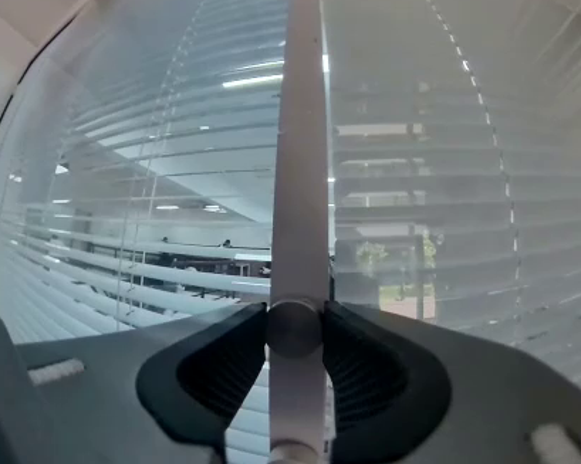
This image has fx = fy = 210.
[request] What's the distance from my viewpoint to point 421,325? Tell me briefly.
[reply] It's roughly 68 mm from the lens.
[request] Point to a small round knob.
[reply] 294,328
[request] Quick one: point 311,246 or point 365,338, which is farther out from the camera? Tell me briefly.
[reply] Point 311,246 is more distant.
